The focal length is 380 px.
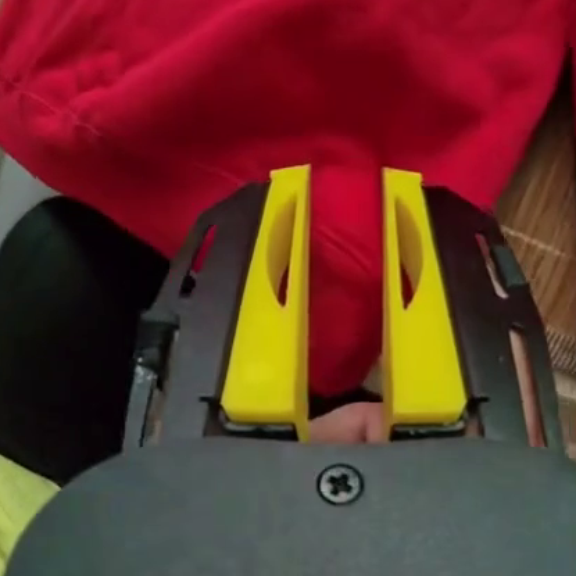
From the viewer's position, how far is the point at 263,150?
0.580 feet

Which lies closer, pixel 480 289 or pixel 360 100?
pixel 480 289

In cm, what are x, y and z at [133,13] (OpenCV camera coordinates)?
(-12.5, -19.4, 22.8)

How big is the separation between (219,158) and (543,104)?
0.508 ft

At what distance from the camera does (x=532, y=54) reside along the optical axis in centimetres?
12.8

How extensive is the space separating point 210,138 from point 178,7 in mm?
131

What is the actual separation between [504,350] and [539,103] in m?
0.13

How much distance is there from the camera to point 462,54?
136mm

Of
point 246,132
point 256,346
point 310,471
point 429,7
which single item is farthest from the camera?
point 246,132

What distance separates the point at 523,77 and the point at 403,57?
5.8 centimetres

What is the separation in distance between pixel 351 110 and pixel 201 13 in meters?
0.14

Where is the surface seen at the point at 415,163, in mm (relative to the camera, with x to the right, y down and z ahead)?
(58, -56, 163)

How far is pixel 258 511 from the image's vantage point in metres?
0.05

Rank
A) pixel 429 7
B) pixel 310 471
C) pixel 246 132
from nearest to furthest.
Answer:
pixel 310 471, pixel 429 7, pixel 246 132

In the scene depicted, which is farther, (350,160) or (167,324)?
(350,160)

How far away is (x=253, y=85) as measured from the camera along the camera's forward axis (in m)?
0.16

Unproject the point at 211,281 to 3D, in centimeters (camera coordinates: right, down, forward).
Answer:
(-1.7, -0.1, 8.7)

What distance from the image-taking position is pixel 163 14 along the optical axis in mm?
219

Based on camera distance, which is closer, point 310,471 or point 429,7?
point 310,471

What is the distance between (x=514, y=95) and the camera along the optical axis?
0.445 feet

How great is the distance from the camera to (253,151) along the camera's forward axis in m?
0.18

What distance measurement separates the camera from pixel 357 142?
16.8 centimetres

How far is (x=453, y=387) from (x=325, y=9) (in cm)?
15.0
